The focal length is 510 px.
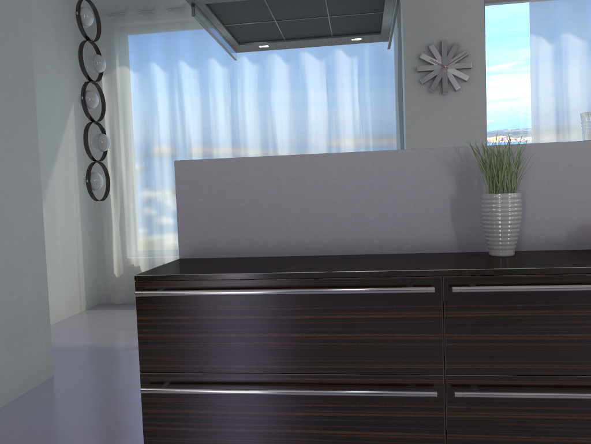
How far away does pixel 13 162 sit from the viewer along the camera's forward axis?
9.95ft

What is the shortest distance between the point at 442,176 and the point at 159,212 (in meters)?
3.87

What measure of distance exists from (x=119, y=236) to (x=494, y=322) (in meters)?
4.53

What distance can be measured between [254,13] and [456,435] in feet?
6.88

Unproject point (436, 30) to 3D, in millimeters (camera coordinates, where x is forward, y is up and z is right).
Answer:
(4884, 1820, 1346)

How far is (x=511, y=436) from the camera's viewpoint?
1.74 metres

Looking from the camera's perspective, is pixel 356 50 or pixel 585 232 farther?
pixel 356 50

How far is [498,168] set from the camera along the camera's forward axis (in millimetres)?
2067

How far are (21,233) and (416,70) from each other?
3.68 meters

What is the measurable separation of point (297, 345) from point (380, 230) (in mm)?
675

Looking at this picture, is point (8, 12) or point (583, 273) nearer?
point (583, 273)

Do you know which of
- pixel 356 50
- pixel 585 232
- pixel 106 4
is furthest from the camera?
pixel 106 4

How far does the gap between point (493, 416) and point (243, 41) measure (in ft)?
7.79

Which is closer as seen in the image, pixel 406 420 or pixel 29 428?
pixel 406 420

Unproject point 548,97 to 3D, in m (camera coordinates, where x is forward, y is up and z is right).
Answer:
(4.85, 1.17, 2.40)

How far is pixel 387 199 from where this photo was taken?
7.25ft

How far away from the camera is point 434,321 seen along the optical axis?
1.75 metres

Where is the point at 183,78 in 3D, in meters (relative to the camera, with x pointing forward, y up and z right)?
(5.33, 1.49, -1.17)

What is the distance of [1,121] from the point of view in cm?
294

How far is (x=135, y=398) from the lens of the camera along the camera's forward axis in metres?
2.92

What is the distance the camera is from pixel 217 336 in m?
1.85

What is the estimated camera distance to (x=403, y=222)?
2.21 metres

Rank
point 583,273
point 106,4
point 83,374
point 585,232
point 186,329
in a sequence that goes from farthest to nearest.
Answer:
point 106,4
point 83,374
point 585,232
point 186,329
point 583,273
